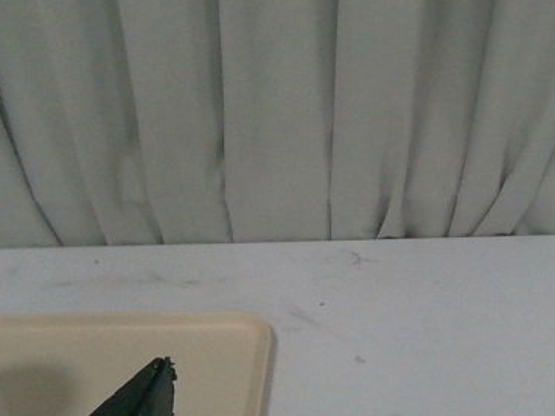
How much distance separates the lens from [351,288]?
1.795 ft

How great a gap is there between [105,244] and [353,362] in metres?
0.308

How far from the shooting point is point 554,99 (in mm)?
490

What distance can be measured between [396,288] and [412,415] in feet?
0.490

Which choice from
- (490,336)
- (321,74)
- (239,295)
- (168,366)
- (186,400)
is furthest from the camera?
(239,295)

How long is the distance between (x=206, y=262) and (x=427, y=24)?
0.995ft

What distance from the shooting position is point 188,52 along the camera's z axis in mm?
502

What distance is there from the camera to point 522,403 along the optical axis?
413 millimetres

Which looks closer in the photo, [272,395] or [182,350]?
[272,395]

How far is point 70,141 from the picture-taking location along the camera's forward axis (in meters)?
0.567

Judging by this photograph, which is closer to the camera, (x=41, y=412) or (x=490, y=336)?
(x=41, y=412)

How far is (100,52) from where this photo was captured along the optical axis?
512 millimetres

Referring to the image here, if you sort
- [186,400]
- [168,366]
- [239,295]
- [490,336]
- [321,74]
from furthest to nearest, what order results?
[239,295] → [321,74] → [490,336] → [186,400] → [168,366]

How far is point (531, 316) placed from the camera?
49.4 cm

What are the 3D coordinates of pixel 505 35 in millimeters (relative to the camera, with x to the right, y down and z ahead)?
(182, -137, 465)

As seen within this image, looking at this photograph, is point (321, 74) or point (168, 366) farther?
point (321, 74)

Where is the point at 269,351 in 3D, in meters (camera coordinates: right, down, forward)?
(-0.005, 0.114, 0.479)

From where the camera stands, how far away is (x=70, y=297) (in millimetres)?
570

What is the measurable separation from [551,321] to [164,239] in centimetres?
38.3

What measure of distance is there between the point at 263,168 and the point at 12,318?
248 millimetres

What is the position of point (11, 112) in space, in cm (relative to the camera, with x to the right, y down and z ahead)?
(-23.2, -8.3, 55.9)

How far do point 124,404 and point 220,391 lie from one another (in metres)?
0.376

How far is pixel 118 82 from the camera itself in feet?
1.741
